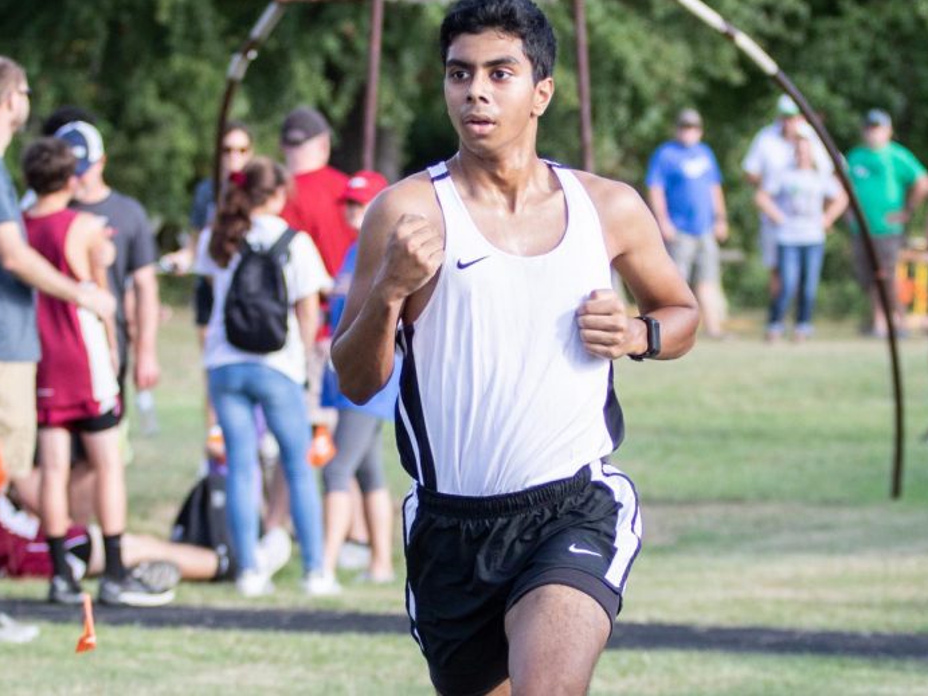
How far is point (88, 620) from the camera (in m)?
12.844
